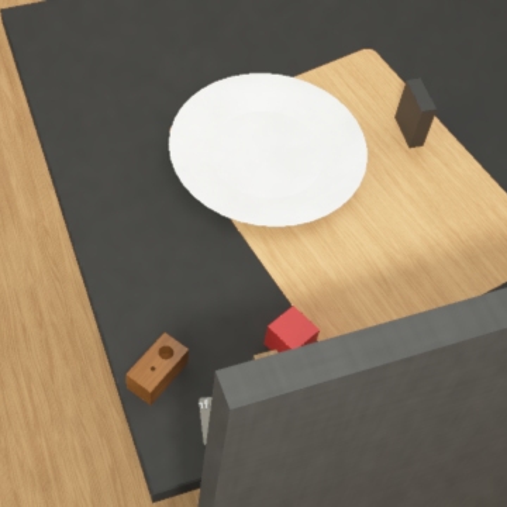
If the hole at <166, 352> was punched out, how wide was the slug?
Approx. 1.7 cm
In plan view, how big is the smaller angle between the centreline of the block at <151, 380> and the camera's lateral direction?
Approx. 54 deg
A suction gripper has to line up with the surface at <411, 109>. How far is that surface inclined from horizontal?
Approx. 89 deg
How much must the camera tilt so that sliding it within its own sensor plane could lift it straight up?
Approx. 56 deg
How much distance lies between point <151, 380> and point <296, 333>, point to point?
Approx. 16.5 cm
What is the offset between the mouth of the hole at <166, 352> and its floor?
Approx. 1.7 cm
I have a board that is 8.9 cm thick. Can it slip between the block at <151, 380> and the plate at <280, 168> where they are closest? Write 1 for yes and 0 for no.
1
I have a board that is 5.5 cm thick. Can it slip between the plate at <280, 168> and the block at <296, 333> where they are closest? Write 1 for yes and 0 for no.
1
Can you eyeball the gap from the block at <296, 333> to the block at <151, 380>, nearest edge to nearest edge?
Approx. 8.9 cm
